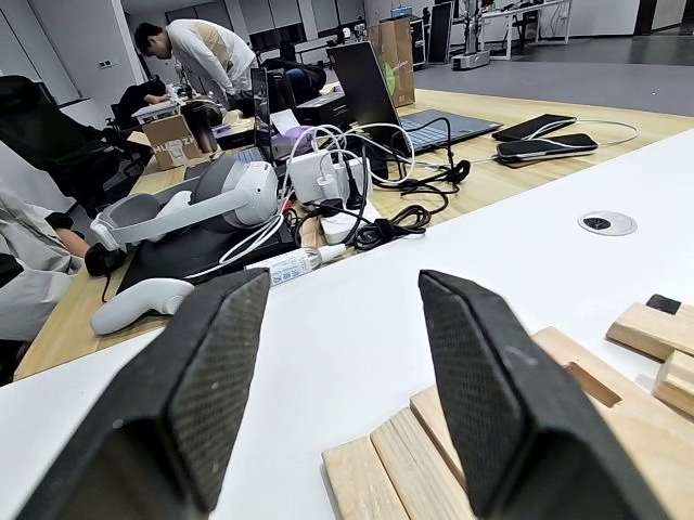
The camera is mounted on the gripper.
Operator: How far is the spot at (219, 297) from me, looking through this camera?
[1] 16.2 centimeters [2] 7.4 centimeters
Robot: [2] 7.4 centimeters
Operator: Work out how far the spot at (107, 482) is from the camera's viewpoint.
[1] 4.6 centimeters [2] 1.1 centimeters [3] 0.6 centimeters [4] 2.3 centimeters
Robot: [1] 4.6 centimeters
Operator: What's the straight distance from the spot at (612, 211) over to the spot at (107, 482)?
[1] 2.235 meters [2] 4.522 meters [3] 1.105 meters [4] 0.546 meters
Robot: [4] 0.546 meters
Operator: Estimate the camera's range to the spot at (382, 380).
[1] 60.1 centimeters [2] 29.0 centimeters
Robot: [2] 29.0 centimeters
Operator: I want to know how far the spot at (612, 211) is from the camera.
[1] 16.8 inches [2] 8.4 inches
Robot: [1] 16.8 inches
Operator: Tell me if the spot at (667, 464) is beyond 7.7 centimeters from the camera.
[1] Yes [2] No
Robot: [1] Yes
